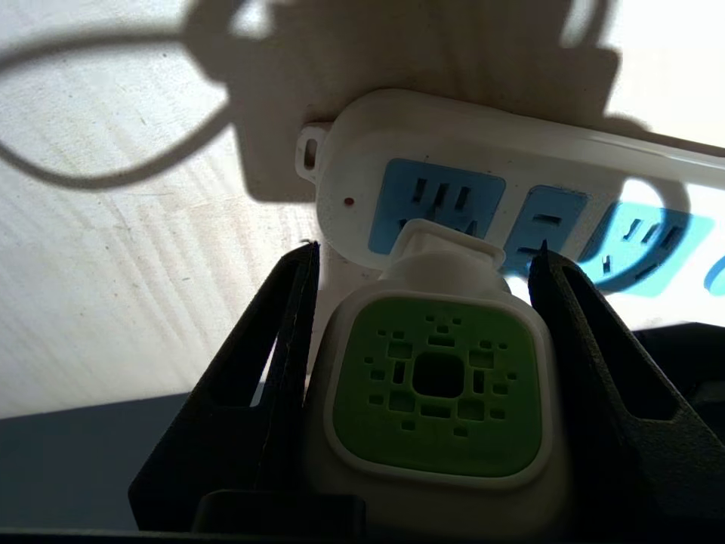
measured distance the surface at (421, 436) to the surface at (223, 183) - 144 millimetres
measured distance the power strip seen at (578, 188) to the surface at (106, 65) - 155 millimetres
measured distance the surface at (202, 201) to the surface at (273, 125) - 44 millimetres
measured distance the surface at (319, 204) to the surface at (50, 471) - 1171 millimetres
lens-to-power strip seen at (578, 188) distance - 151 millimetres
